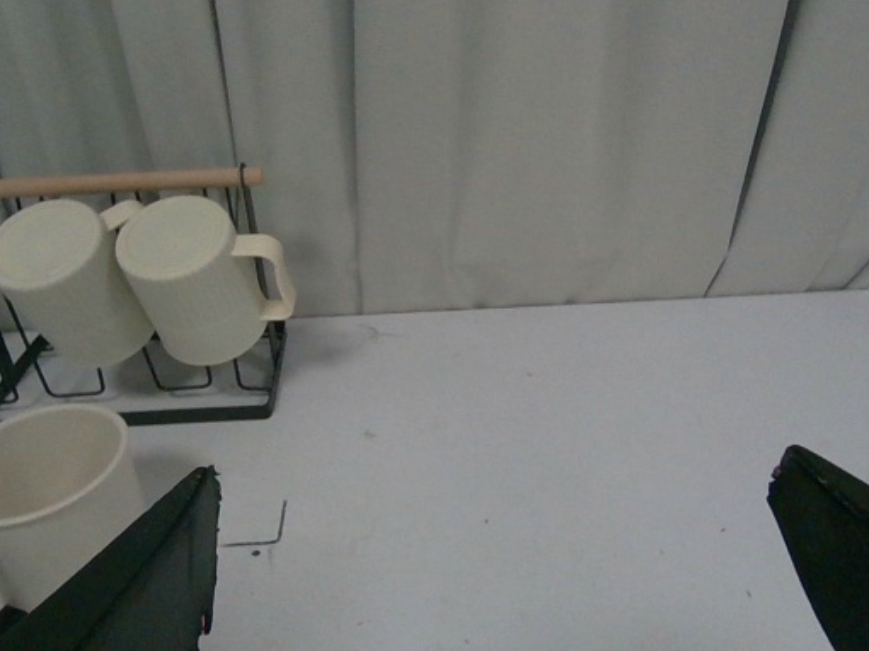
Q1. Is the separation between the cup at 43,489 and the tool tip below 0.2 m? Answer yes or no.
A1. no

